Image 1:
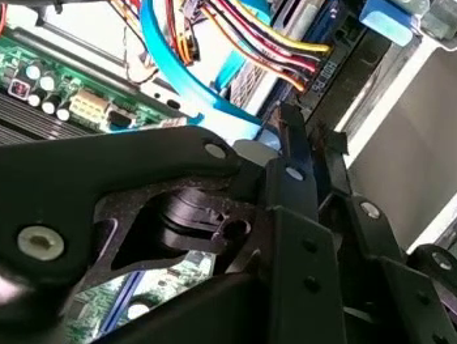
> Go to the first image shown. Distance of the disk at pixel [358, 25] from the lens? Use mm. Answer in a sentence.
I'd say 168 millimeters.
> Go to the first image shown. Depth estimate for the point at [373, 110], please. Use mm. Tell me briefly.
About 180 millimeters from the camera.
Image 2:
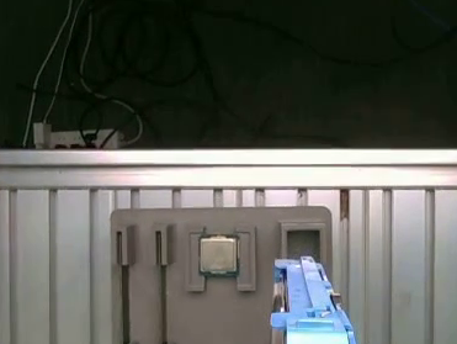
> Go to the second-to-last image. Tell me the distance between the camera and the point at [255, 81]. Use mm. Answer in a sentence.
I'd say 207 millimeters.
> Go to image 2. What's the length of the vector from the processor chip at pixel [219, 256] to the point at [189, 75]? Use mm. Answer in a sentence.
They're about 945 millimeters apart.
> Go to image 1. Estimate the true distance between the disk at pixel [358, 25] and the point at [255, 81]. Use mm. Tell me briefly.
Just about 52 millimeters.
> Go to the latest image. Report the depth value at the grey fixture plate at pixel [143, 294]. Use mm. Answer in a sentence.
The depth is 462 millimeters.
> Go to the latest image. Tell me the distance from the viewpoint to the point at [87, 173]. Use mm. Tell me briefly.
About 480 millimeters from the camera.
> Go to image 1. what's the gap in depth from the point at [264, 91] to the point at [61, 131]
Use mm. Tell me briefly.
Around 149 millimeters deeper.
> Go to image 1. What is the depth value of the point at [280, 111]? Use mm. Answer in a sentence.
It's about 154 millimeters away.
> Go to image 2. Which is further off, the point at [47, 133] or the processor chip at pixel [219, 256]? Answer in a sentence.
The point at [47, 133] lies farther out.
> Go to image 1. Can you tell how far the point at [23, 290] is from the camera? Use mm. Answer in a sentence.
It's roughly 66 millimeters from the lens.
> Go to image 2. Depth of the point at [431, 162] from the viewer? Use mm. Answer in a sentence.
I'd say 442 millimeters.
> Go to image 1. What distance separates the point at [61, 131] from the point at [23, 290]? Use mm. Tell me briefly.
Roughly 283 millimeters.
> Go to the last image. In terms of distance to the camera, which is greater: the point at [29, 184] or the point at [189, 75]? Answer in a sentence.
I'd go with the point at [189, 75].
